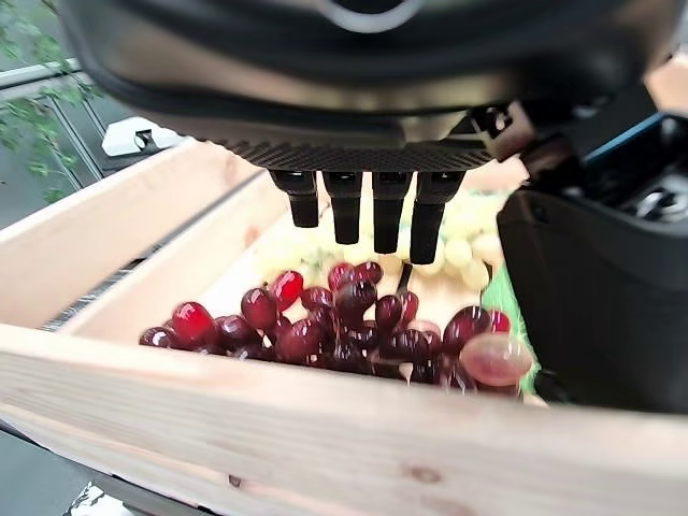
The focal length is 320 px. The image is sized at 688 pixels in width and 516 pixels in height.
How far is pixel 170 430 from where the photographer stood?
0.104 meters

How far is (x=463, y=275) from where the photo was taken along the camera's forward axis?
0.254 meters

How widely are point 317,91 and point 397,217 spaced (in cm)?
8.9

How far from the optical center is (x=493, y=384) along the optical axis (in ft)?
0.431

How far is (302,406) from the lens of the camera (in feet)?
0.233

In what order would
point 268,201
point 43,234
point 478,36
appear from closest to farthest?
point 478,36 < point 43,234 < point 268,201

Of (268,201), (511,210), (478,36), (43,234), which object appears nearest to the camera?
(478,36)

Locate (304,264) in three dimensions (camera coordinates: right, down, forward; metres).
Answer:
(-0.050, -0.004, 0.284)

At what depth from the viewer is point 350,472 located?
80 millimetres

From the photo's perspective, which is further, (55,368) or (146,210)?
(146,210)

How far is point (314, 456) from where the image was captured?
3.20 inches

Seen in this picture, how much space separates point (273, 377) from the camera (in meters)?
0.079

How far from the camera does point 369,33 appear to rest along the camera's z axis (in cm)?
4.2

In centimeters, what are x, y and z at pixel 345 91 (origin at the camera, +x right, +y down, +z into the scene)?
(-0.2, -2.7, 4.9)

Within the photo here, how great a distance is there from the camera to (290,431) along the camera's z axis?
77mm

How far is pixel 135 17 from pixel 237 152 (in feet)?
0.094

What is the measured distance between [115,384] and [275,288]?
11.3 cm

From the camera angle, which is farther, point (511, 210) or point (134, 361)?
point (134, 361)

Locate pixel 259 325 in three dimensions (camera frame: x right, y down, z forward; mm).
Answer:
(-61, 33, 193)

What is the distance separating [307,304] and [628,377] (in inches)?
6.46

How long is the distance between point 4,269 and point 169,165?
149 millimetres

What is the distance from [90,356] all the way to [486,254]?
23.8 centimetres

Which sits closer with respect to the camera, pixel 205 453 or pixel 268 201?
pixel 205 453
